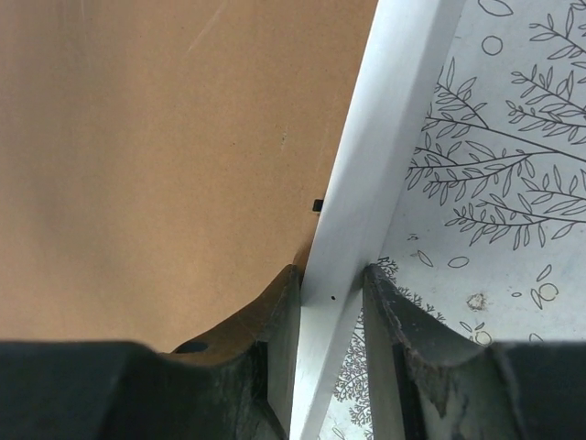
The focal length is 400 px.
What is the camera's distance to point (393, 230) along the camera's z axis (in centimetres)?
14.8

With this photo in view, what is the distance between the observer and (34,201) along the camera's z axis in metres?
0.23

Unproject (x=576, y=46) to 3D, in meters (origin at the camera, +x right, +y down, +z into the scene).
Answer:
(0.083, -0.051, 0.107)

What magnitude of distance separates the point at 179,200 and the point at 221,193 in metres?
0.02

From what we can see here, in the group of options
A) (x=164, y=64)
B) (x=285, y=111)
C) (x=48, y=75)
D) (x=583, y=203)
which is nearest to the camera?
(x=583, y=203)

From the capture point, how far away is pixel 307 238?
0.15 meters

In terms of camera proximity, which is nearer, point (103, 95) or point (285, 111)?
point (285, 111)

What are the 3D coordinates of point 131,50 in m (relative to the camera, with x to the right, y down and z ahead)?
(-0.067, -0.071, 0.173)

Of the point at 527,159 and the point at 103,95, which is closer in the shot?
the point at 527,159

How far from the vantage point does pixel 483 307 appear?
0.443 feet

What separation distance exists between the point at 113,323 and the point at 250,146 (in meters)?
0.13

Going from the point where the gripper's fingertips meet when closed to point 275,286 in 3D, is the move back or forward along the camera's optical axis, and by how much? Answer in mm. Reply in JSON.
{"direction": "back", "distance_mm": 29}

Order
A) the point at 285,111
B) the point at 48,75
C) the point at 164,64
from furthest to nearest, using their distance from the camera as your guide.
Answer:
the point at 48,75
the point at 164,64
the point at 285,111

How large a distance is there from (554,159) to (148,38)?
0.522 ft

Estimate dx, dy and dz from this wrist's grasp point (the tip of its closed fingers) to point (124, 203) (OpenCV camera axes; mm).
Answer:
(-93, -27, 45)

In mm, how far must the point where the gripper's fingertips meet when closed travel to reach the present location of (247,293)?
39

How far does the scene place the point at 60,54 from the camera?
0.19 m

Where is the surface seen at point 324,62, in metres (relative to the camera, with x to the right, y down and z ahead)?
(0.011, -0.053, 0.134)

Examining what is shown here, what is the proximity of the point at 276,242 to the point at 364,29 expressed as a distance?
81 millimetres

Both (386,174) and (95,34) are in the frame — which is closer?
(386,174)

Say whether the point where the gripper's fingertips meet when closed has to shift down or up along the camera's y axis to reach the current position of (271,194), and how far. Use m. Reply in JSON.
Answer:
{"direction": "up", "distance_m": 0.029}

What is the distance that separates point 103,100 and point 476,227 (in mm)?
163

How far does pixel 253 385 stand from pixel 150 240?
14.2 cm

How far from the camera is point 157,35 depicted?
16.6 cm

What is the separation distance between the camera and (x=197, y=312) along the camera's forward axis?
7.21 inches

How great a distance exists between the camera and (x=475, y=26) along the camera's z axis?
0.12 m

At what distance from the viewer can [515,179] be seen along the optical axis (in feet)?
0.40
